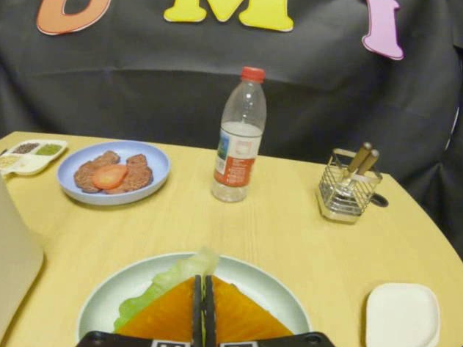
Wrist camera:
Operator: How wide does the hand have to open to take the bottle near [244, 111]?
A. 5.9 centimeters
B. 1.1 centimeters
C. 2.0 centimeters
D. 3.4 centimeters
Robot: A. 5.9 centimeters
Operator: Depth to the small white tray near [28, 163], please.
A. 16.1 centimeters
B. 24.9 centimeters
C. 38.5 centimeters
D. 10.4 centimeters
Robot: C. 38.5 centimeters
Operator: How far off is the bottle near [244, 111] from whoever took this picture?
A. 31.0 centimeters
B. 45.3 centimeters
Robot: A. 31.0 centimeters
